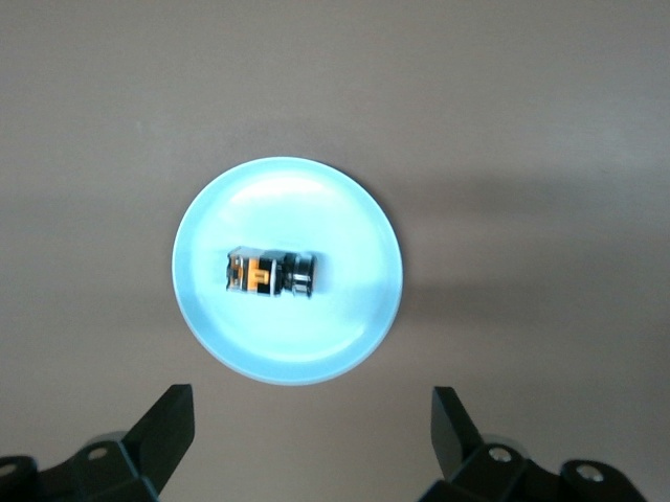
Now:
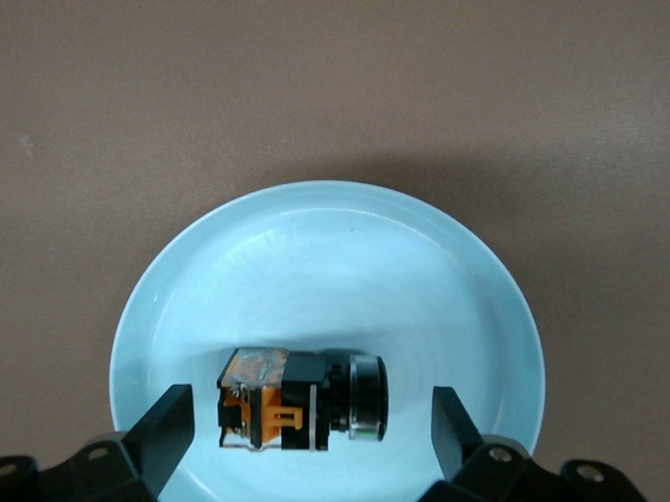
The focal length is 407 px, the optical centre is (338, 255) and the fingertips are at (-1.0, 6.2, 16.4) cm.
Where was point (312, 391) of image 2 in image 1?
[273, 263]
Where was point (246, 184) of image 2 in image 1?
[253, 155]
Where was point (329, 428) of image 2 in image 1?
[282, 287]
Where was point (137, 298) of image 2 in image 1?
[190, 212]
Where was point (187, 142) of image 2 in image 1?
[223, 131]
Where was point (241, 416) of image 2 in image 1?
[238, 274]
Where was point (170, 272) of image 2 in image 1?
[208, 200]
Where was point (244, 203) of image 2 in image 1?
[250, 166]
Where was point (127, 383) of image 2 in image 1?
[181, 259]
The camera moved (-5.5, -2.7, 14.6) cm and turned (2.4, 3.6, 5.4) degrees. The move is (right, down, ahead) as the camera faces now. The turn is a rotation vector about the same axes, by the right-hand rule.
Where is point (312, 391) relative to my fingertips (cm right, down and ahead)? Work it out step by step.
Same point in image 1: (273, 263)
Lens distortion: small
With the camera's turn undone = (273, 263) rotated by (-2.4, -3.6, -5.4) degrees = (248, 288)
Disparity in y = 288 - 391 = -103 px
Pixels from centre = 288 - 255 = 33 px
Depth = (focal length × move down - pixels from centre × move ahead) / disparity = (407 × (-2.7) - 33 × 14.6) / (-103) = (-1098.9 - 481.8) / (-103) = -1580.7 / (-103) = 15.3 cm
Right of the camera = (x - centre x) × depth / focal length = (312 - 338) × 15.3 / 407 = -1.0 cm
Down from the camera = (y - centre y) × depth / focal length = (391 - 255) × 15.3 / 407 = 5.1 cm
Offset = (right, down, depth) - fingertips = (-1.0, 5.1, 15.3) - (-1.0, 6.2, 16.4) = (0.0, -1.1, -1.1) cm
Between the fingers? maybe
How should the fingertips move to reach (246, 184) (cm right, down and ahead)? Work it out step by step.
Same point in image 1: (253, 155)
Lens distortion: small
With the camera's turn undone = (253, 155) rotated by (-2.4, -3.6, -5.4) degrees = (218, 181)
Disparity in x = 218 - 246 = -28 px
Pixels from centre = 218 - 338 = -120 px
Depth = (focal length × move right - pixels from centre × move ahead) / disparity = (407 × (-5.5) - (-120) × 14.6) / (-28) = (-2238.5 - (-1752)) / (-28) = -486.5 / (-28) = 17.4 cm
Right of the camera = (x - centre x) × depth / focal length = (246 - 338) × 17.4 / 407 = -3.9 cm
Down from the camera = (y - centre y) × depth / focal length = (184 - 255) × 17.4 / 407 = -3.0 cm
Offset = (right, down, depth) - fingertips = (-3.9, -3.0, 17.4) - (-1.0, 6.2, 16.4) = (-2.9, -9.2, 1.0) cm
Between the fingers? no
